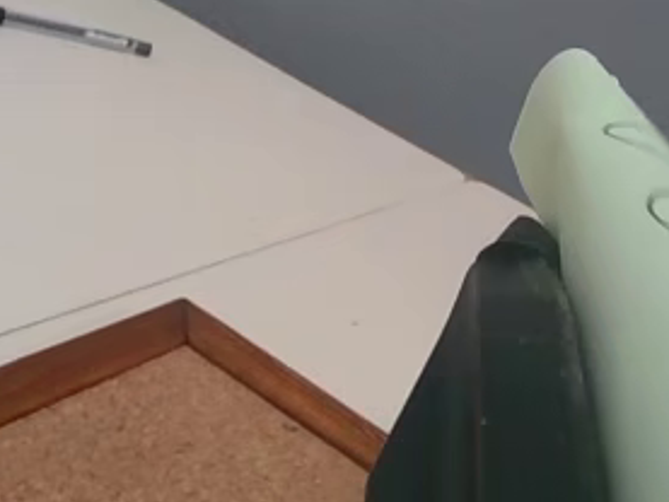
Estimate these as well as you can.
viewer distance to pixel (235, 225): 0.429 m.
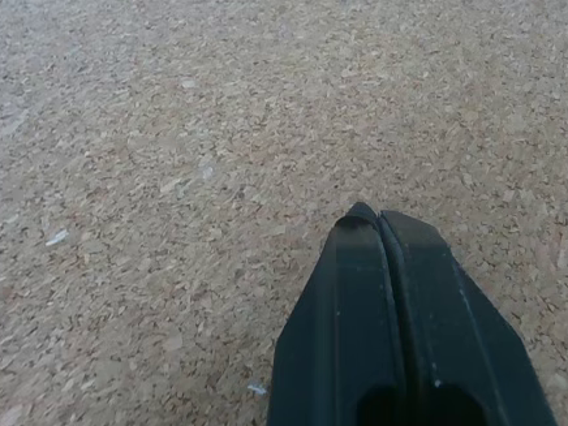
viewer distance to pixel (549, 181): 0.111 m.
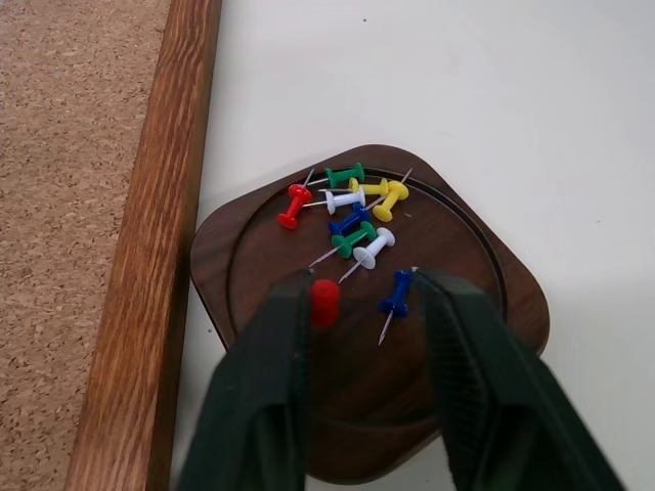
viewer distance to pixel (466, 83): 0.186 m.
